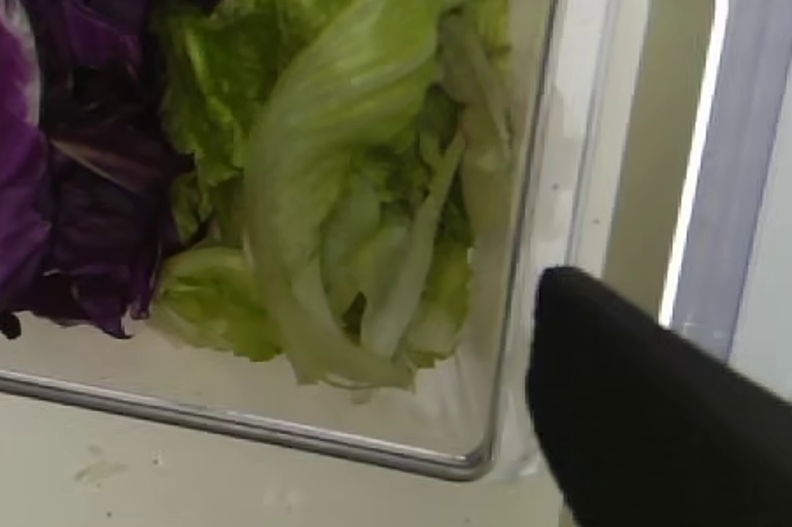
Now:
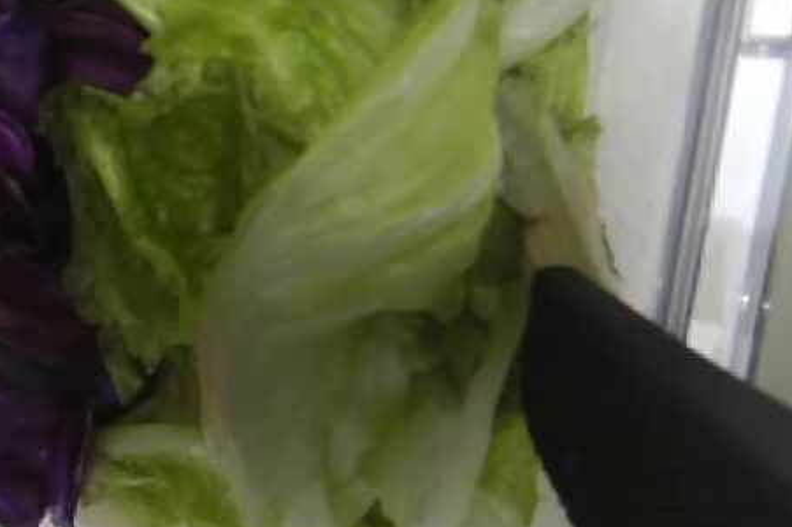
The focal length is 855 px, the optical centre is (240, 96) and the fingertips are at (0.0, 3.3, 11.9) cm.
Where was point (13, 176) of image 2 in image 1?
[129, 62]
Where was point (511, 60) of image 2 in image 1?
[453, 2]
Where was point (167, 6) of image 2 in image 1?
out of view
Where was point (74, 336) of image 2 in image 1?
[158, 178]
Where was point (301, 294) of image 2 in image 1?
[311, 119]
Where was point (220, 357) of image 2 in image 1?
[259, 170]
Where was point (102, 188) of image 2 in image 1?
[190, 64]
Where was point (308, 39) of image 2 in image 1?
out of view
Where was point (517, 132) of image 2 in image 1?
[456, 48]
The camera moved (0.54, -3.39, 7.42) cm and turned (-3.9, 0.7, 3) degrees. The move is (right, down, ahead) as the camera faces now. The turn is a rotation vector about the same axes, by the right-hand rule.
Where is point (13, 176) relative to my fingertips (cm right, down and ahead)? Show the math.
In image 1: (129, 62)
Lens distortion: small
With the camera's turn undone = (129, 62) rotated by (3.9, -0.7, -3) degrees = (115, 10)
Disparity in y = 10 - 176 = -166 px
Pixels from centre = 10 - 96 = -86 px
Depth = (focal length * move down - pixels from centre * move ahead) / disparity = (855 * (-3.39) - (-86) * 7.42) / (-166) = (-2898.45 - (-638.12)) / (-166) = -2260.33 / (-166) = 13.6 cm
Right of the camera = (x - centre x) * depth / focal length = (13 - 240) * 13.6 / 855 = -3.6 cm
Down from the camera = (y - centre y) * depth / focal length = (176 - 96) * 13.6 / 855 = 1.3 cm
Offset = (right, down, depth) - fingertips = (-3.6, 1.3, 13.6) - (0.0, 3.3, 11.9) = (-3.6, -2.0, 1.7) cm
Would closing now pinch that exact spot? no
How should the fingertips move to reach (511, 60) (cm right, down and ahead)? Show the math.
In image 1: (453, 2)
Lens distortion: small
With the camera's turn undone = (453, 2) rotated by (3.9, -0.7, -3) degrees = (437, -68)
Disparity in y = -68 - 60 = -128 px
Pixels from centre = -68 - 96 = -164 px
Depth = (focal length * move down - pixels from centre * move ahead) / disparity = (855 * (-3.39) - (-164) * 7.42) / (-128) = (-2898.45 - (-1216.88)) / (-128) = -1681.57 / (-128) = 13.1 cm
Right of the camera = (x - centre x) * depth / focal length = (511 - 240) * 13.1 / 855 = 4.2 cm
Down from the camera = (y - centre y) * depth / focal length = (60 - 96) * 13.1 / 855 = -0.6 cm
Offset = (right, down, depth) - fingertips = (4.2, -0.6, 13.1) - (0.0, 3.3, 11.9) = (4.2, -3.9, 1.2) cm
Would closing now pinch that exact spot? no
